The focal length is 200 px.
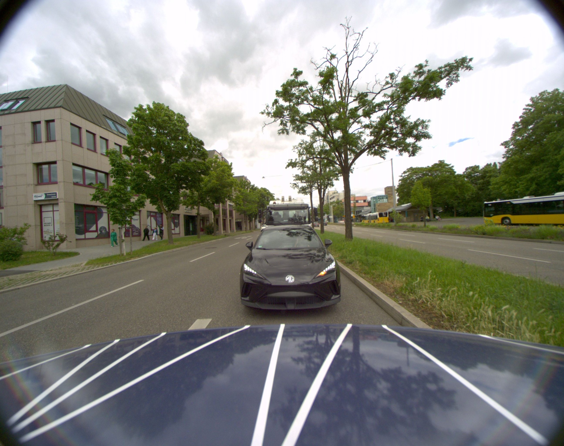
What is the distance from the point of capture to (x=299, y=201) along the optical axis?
11909mm

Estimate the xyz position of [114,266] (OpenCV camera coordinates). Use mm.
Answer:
(-7580, 1833, 8925)

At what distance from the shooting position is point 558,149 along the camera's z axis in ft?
67.4

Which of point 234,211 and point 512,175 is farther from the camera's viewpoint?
point 234,211

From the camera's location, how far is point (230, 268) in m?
7.83

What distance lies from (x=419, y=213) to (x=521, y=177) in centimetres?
2649

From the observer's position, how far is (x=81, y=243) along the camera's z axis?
1673 centimetres

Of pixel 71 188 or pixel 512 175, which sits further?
pixel 512 175

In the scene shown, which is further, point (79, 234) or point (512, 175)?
point (512, 175)

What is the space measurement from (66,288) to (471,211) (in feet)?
238

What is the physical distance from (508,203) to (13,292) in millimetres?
36490

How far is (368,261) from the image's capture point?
22.2 ft

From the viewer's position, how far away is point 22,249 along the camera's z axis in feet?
37.5

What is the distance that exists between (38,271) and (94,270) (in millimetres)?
3600

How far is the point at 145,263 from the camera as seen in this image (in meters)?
9.72

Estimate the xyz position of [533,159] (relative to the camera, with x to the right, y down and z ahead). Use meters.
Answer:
(30.45, -8.02, 24.08)

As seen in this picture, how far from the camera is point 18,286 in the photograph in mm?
6298

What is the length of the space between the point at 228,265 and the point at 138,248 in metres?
12.2

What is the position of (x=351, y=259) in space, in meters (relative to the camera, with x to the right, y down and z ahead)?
(2.48, 1.26, 7.23)

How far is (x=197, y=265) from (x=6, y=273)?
8.85 m

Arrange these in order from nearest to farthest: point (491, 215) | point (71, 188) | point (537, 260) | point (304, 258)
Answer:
point (304, 258) → point (537, 260) → point (71, 188) → point (491, 215)

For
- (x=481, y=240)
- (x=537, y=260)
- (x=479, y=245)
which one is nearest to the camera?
(x=537, y=260)

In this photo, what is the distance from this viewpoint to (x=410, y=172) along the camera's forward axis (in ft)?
147
